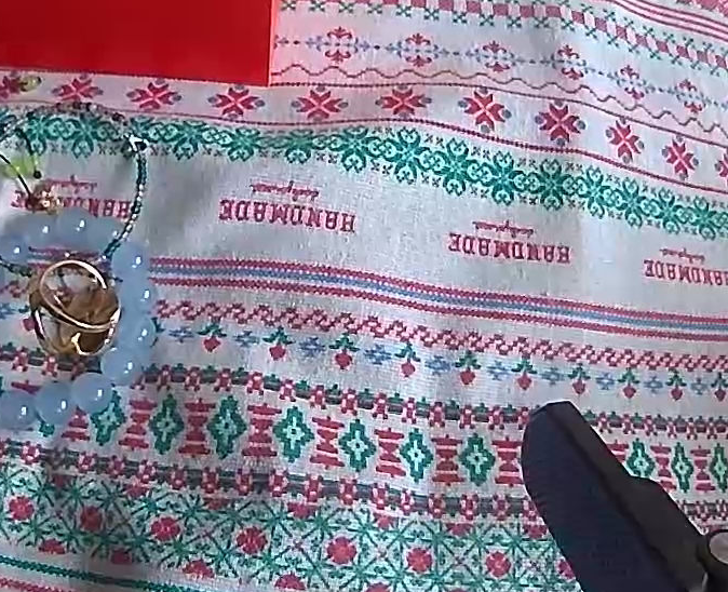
range to the spot at (91, 452) (inches):
6.8
range to the spot at (672, 18) (inches):
10.6
range to the spot at (618, 41) (inches):
10.1
